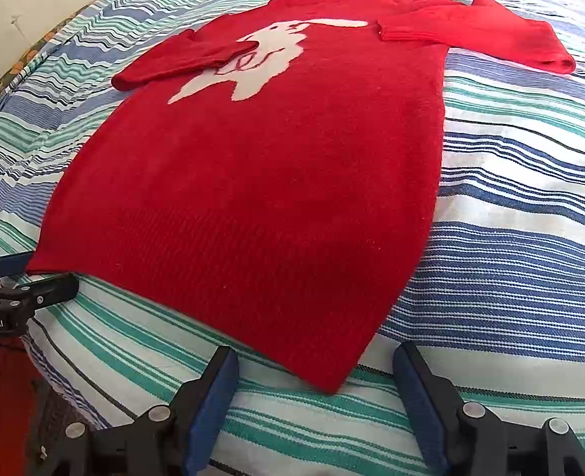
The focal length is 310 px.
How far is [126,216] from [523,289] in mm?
216

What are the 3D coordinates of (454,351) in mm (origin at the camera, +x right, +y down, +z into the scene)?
(55, 38, 90)

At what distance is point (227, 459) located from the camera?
0.088 m

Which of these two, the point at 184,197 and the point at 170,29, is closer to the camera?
the point at 184,197

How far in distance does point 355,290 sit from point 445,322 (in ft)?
0.115

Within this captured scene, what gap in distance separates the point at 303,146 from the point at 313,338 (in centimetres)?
10.5

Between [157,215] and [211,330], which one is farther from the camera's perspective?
[157,215]

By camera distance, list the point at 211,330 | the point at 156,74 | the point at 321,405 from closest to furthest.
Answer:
the point at 321,405 < the point at 211,330 < the point at 156,74

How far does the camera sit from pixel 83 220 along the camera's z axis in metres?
0.200

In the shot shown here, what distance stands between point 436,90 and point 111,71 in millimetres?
604

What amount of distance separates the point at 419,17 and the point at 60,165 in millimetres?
438

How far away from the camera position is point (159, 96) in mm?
285

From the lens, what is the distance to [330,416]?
0.090 metres

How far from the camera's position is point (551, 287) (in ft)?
0.293

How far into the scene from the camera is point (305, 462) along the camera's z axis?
0.270 feet

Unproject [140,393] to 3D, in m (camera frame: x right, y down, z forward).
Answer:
(-0.067, 0.065, 0.111)

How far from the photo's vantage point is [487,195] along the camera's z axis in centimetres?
12.2

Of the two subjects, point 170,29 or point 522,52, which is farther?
point 170,29

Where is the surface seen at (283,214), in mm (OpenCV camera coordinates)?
(-4, -11, 142)

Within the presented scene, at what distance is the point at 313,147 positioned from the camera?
16.4 cm

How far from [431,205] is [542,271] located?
5.6 centimetres

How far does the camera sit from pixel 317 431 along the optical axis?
0.087 meters

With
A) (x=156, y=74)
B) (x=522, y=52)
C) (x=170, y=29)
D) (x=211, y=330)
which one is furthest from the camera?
(x=170, y=29)
